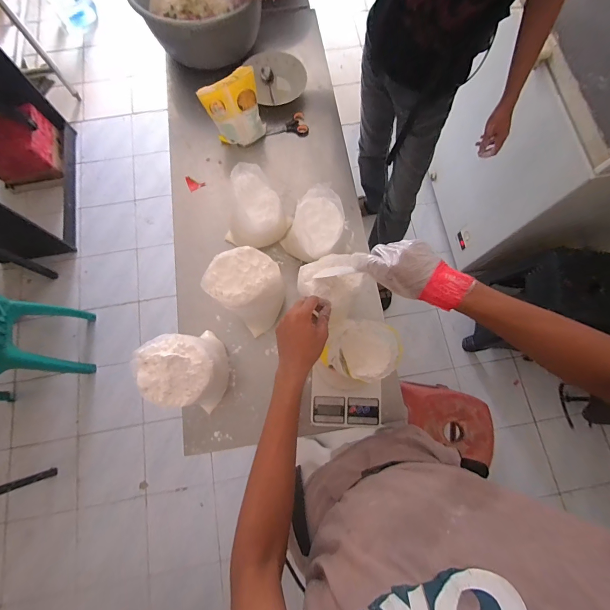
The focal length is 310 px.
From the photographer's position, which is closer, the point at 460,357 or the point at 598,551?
the point at 598,551

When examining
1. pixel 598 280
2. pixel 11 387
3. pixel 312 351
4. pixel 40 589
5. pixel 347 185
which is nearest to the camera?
pixel 312 351

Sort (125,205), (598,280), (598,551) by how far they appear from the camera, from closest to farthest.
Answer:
(598,551) → (598,280) → (125,205)

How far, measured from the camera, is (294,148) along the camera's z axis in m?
0.899

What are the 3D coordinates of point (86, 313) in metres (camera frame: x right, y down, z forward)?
(-1.112, 0.043, 1.581)

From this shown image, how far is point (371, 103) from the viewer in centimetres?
106.0

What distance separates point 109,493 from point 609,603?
1.761 meters

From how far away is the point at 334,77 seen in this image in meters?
2.026

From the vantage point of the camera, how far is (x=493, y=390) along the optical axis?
151.1 centimetres

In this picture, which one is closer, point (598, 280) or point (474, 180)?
point (598, 280)

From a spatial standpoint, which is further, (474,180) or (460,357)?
(460,357)

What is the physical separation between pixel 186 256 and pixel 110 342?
3.524 feet

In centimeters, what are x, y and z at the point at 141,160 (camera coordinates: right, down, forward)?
(-95.7, -84.1, 181.6)

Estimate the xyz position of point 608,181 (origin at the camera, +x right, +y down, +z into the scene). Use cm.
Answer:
(99.3, -40.2, 101.2)

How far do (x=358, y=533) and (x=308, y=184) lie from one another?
0.784 meters

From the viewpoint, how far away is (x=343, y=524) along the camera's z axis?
15.09 inches

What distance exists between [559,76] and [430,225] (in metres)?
0.829

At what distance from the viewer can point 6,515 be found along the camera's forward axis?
1.334 metres

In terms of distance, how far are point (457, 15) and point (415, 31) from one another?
0.300 feet

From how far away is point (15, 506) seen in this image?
4.424 ft

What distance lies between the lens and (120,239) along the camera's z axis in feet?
5.637

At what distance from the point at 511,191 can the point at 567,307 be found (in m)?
0.490

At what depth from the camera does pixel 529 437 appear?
1.467m
